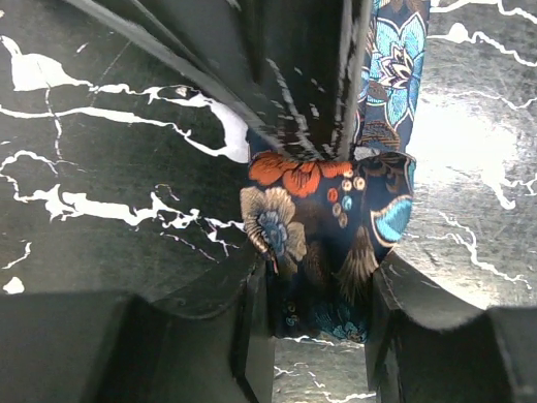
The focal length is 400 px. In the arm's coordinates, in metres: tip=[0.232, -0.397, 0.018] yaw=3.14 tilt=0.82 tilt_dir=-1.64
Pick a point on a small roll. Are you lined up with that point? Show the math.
Small roll: pixel (327, 209)
Where the gripper would land, going straight down: (323, 233)
Offset right in the picture ≈ -0.003 m
Offset up in the picture ≈ 0.016 m
Picture right, in the arm's axes = (cos(yaw), sin(yaw)) = (cos(3.14), sin(3.14)) = (-1.000, 0.002)
Picture up, in the arm's axes = (-sin(yaw), cos(yaw)) = (-0.002, -1.000)
Move = offset right * picture right + offset up * picture up = -0.003 * (-1.000, 0.002) + 0.016 * (-0.002, -1.000) = (0.003, -0.016) m
New position = tip + move = (0.232, -0.397) + (0.003, -0.016) = (0.235, -0.413) m
Length of the move = sqrt(0.003^2 + (-0.016)^2) = 0.016 m
Lined up (within 0.02 m)? 0.016 < 0.02, so yes
